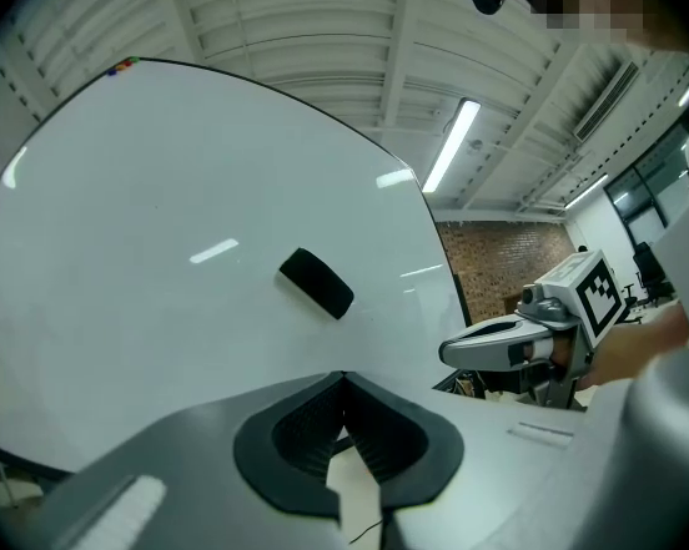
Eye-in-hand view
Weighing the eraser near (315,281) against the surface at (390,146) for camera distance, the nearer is the eraser near (315,281).
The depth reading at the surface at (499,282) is 274.6 cm.
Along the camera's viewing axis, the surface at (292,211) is 32.8 cm out.
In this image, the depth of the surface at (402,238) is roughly 53.6 cm.
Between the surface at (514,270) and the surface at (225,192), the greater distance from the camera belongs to the surface at (514,270).
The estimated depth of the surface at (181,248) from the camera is 19.7 cm.
